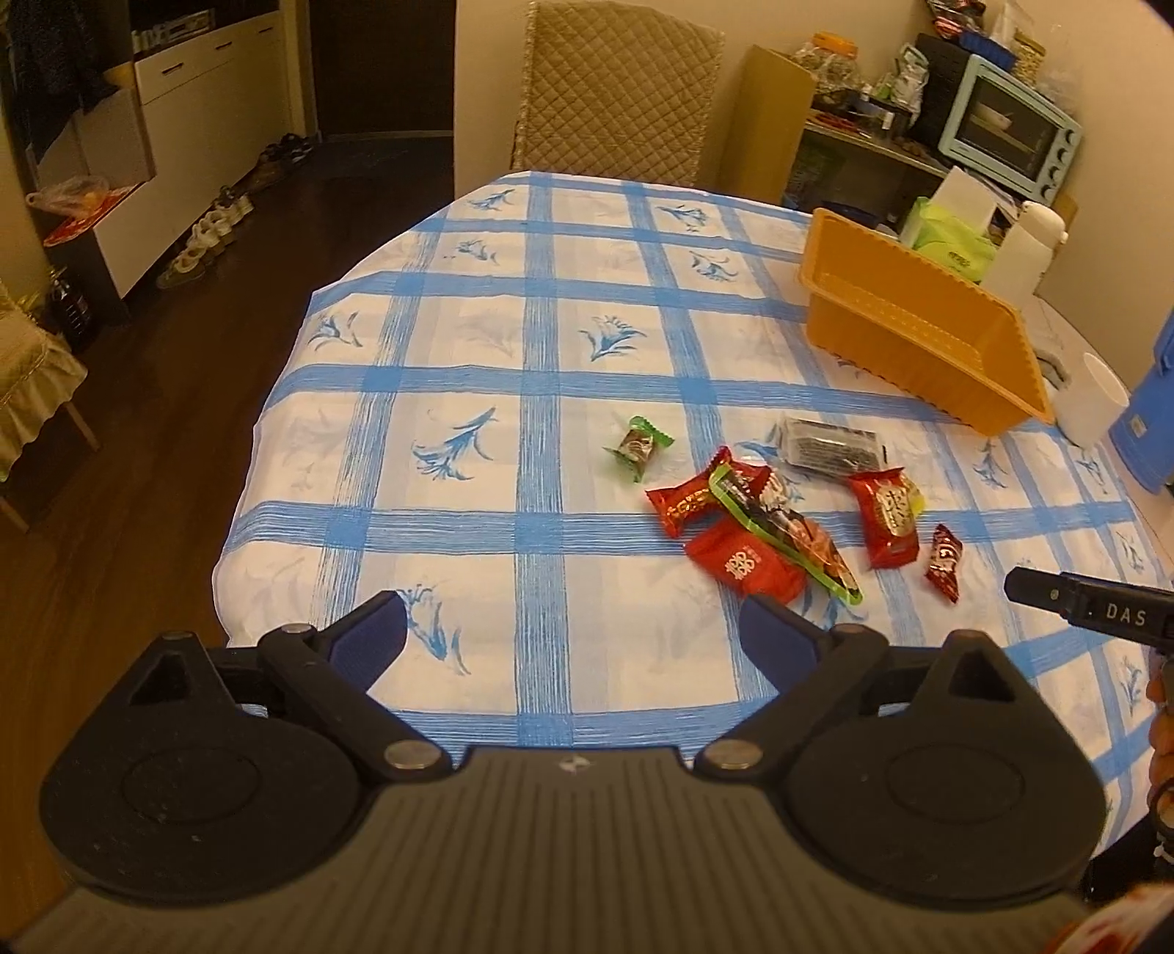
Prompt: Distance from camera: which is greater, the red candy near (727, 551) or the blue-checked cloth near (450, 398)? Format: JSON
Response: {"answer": "blue-checked cloth"}

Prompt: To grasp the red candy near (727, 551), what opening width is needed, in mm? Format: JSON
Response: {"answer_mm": 31}

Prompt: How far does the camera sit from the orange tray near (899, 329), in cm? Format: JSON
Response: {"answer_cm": 37.6}

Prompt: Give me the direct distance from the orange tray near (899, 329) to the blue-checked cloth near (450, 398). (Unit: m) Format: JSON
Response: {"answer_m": 0.353}

